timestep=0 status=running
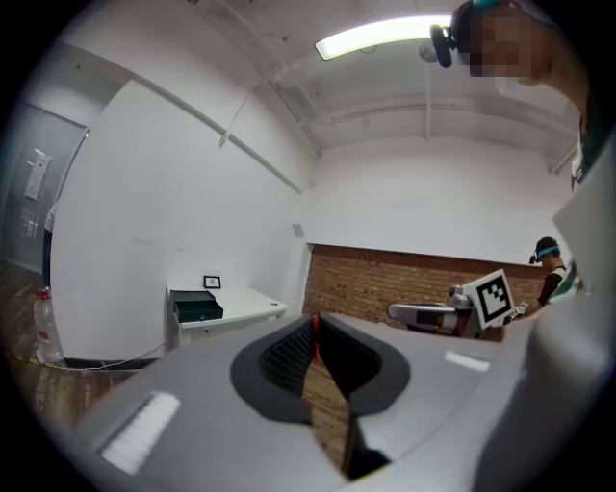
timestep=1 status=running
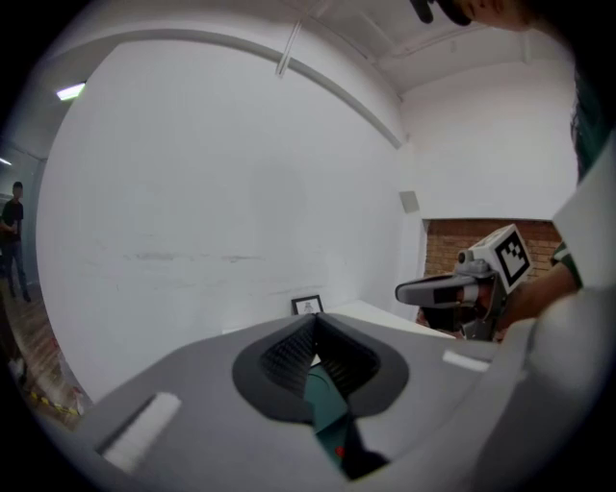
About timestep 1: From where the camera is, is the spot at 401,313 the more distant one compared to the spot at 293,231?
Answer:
Yes
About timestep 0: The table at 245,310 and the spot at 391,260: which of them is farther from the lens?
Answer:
The spot at 391,260
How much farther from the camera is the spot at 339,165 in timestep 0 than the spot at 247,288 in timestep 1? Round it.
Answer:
1.5 m
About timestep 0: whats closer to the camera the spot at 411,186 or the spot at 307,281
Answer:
The spot at 411,186
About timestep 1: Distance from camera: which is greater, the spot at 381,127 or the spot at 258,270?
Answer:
The spot at 381,127
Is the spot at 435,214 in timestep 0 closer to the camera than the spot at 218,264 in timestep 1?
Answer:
No
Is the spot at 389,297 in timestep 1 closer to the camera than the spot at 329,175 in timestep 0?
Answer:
Yes
